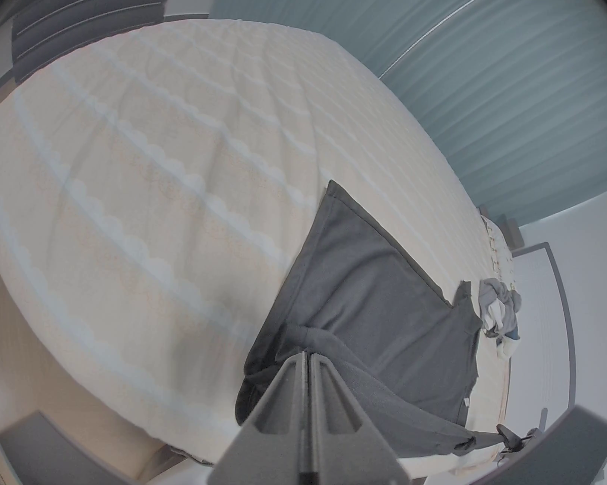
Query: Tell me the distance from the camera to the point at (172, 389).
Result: 10.3 cm
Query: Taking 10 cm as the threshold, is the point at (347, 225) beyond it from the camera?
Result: yes
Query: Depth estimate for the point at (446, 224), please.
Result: 51.5 cm
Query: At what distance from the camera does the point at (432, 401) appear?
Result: 22.8 cm
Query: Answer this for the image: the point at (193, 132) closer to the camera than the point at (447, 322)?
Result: yes
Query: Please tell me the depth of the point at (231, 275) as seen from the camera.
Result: 16.0 cm
